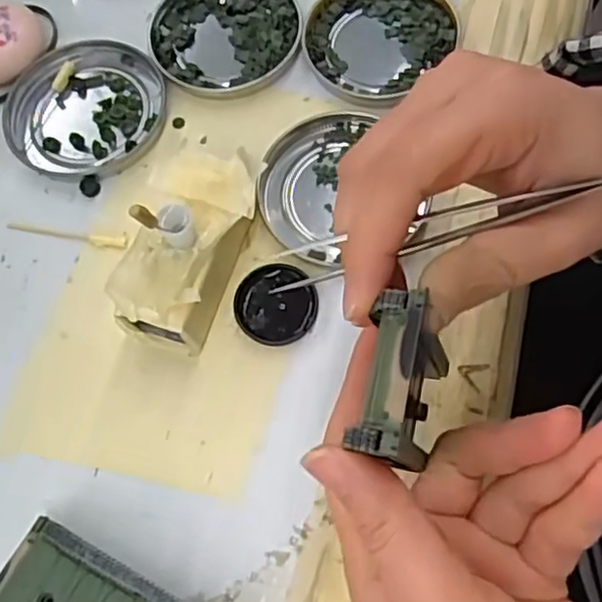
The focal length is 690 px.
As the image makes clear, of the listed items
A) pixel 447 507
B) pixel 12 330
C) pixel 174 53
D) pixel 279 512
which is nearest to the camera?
pixel 447 507

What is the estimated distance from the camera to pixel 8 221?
33.3cm

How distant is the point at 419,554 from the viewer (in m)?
0.188

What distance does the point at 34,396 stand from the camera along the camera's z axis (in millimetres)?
308

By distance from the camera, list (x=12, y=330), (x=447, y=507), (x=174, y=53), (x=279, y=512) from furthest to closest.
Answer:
1. (x=174, y=53)
2. (x=12, y=330)
3. (x=279, y=512)
4. (x=447, y=507)

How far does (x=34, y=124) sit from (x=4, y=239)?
0.065 m

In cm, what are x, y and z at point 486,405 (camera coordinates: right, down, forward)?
(7.7, 4.2, 28.4)

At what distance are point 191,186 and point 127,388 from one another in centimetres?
9.0

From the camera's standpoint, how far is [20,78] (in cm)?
35.5

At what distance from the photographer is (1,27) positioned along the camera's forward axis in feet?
1.129

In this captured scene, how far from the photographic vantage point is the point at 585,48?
0.254 metres

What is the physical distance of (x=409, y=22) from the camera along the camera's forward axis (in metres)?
0.344

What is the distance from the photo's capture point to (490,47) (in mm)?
335

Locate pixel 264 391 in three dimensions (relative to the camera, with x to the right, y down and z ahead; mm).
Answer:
(-15, 37, 294)

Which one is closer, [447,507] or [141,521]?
[447,507]

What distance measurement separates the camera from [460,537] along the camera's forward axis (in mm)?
227

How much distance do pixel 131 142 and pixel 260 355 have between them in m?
0.128

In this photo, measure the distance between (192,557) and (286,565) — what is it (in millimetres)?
36

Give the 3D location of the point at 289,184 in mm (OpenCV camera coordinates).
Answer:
(-5, -58, 330)

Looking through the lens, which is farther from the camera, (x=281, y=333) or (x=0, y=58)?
(x=0, y=58)

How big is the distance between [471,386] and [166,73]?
21.6cm

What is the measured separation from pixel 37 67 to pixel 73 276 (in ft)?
0.394

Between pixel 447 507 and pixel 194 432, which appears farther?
pixel 194 432
